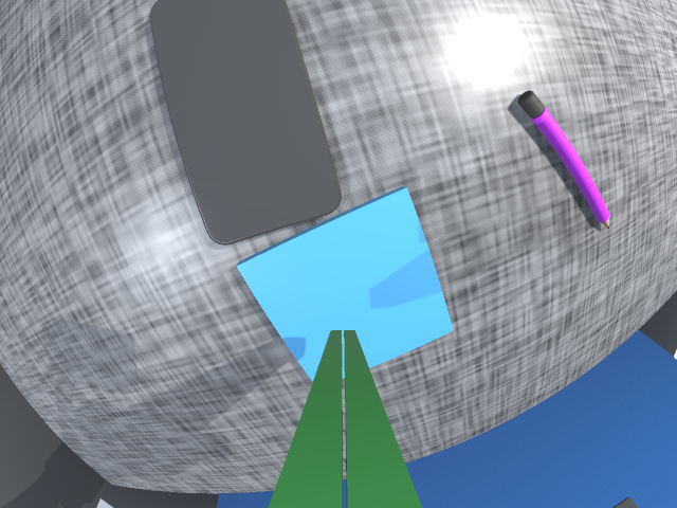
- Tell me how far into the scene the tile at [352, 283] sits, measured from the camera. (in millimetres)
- I'd say 160 millimetres.
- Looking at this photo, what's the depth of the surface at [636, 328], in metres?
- Somewhere near 0.23 metres.
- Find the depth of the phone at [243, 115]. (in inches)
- It's roughly 5 inches from the lens.
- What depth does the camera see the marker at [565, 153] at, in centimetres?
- 14 centimetres from the camera.
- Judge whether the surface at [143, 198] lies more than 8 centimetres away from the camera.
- yes
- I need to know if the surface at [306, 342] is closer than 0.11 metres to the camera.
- no
